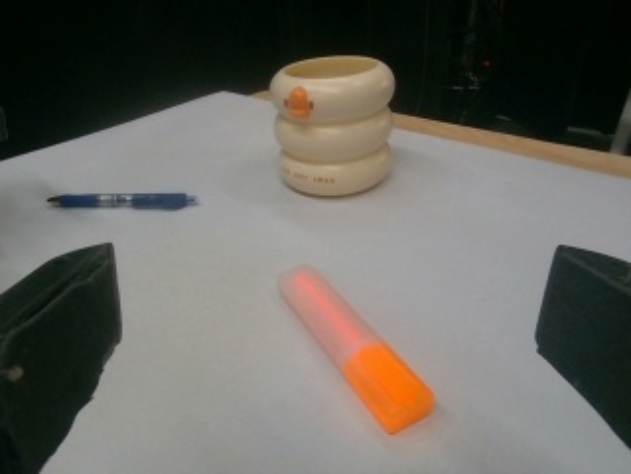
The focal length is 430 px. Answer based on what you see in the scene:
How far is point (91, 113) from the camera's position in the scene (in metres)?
0.815

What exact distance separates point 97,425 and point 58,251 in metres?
0.180

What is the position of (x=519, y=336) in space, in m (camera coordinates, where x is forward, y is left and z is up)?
(0.232, -0.106, -0.052)

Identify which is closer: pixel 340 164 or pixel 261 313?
pixel 261 313

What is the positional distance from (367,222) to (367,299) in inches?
3.50

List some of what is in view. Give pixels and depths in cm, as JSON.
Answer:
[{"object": "highlighter", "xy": [353, 346], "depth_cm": 21.3}]

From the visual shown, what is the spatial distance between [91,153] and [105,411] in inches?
15.48

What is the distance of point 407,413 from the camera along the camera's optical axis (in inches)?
7.27

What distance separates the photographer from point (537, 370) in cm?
21.4

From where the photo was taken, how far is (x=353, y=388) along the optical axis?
20.5 centimetres

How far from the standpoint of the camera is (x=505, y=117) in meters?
2.050

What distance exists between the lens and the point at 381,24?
1.491m

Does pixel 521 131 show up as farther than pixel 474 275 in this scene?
Yes

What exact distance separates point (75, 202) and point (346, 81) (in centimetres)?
26.6

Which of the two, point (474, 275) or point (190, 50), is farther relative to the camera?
point (190, 50)

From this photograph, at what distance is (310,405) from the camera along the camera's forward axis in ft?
0.666

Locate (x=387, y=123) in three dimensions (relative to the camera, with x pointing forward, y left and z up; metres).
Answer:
(0.353, -0.058, 0.092)

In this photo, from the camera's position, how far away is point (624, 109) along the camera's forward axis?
1.489 metres
